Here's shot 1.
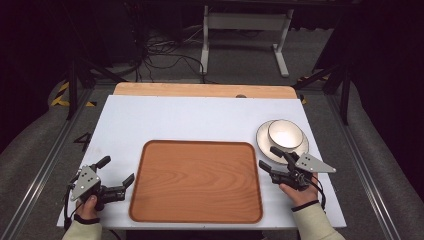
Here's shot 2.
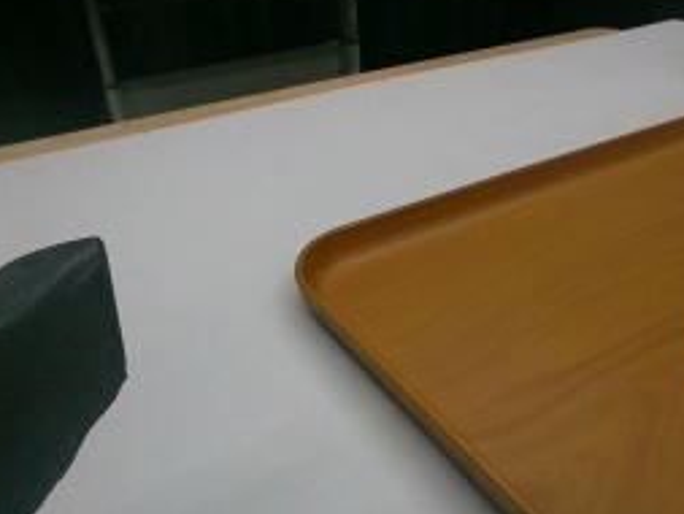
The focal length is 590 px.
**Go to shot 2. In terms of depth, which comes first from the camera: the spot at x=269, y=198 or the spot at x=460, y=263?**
the spot at x=460, y=263

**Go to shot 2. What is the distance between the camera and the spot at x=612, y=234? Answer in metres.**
approx. 0.254 metres

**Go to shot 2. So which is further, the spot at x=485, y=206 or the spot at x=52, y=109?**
the spot at x=52, y=109

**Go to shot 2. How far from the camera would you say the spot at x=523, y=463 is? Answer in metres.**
approx. 0.152 metres

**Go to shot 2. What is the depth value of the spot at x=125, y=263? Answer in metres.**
approx. 0.262 metres

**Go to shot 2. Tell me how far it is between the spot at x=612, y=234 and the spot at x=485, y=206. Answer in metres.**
approx. 0.058 metres

